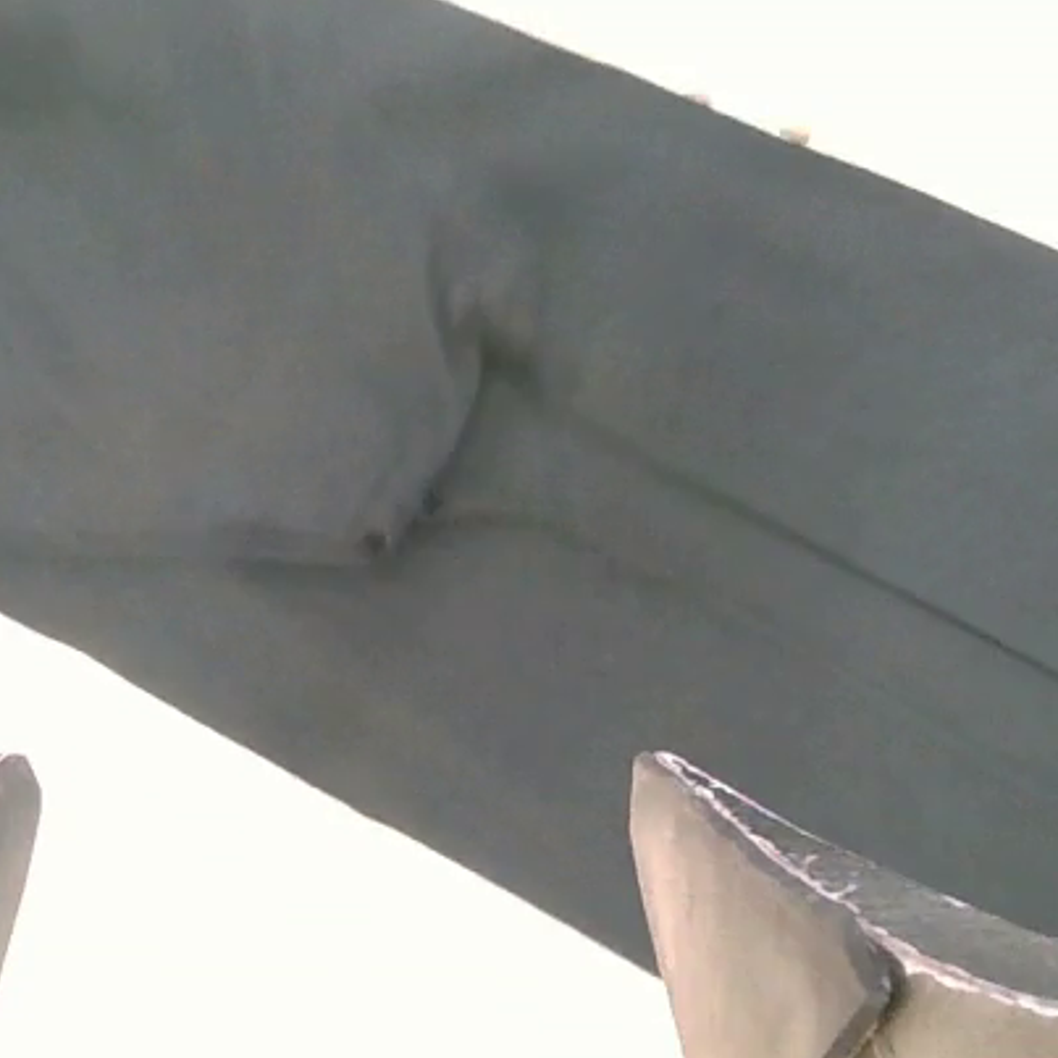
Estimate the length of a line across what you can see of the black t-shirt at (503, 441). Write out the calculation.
True span ≈ 24.9 cm
Opposite edges: (349, 802), (655, 88)
Span in the image = √((655 - 349)² + (802 - 88)²) = 777 px
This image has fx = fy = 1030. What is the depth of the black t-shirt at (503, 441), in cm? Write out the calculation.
Distance = focal length · true span / span in the image = 1030 · 24.9 / 777 = 33.0 cm
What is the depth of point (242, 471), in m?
0.321
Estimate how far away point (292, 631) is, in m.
0.314
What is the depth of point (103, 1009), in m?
0.304
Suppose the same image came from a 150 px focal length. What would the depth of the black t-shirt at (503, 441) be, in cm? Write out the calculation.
Distance = focal length · true span / span in the image = 150 · 24.9 / 777 = 4.8 cm
